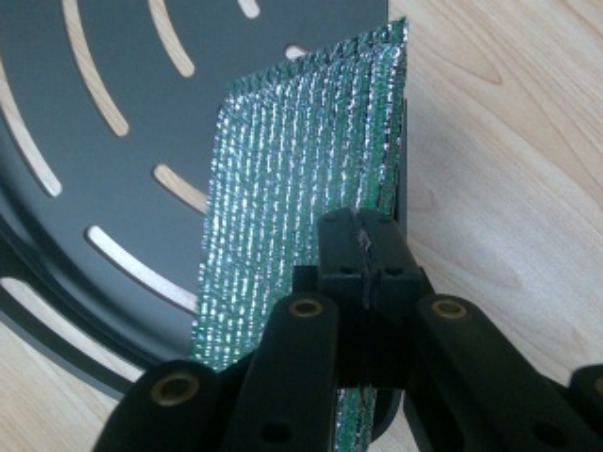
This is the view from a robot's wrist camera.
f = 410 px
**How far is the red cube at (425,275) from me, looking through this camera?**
Not found

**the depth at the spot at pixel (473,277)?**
Approximately 17.6 centimetres

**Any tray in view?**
Yep

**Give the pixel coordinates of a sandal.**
Not visible

